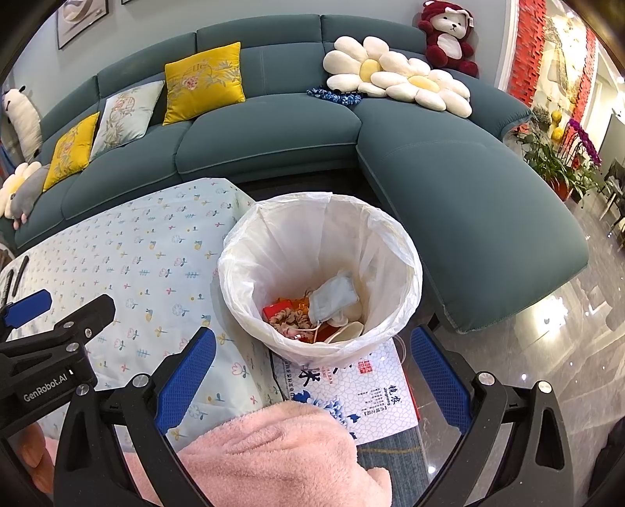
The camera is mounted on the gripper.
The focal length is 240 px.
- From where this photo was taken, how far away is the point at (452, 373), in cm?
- Approximately 6.9 cm.
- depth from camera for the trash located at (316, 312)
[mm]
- It's 405 mm away.
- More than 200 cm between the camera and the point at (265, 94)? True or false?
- false
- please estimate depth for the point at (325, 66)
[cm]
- Close to 96.4 cm.
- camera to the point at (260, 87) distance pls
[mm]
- Its depth is about 973 mm.
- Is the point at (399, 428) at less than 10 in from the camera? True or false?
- false
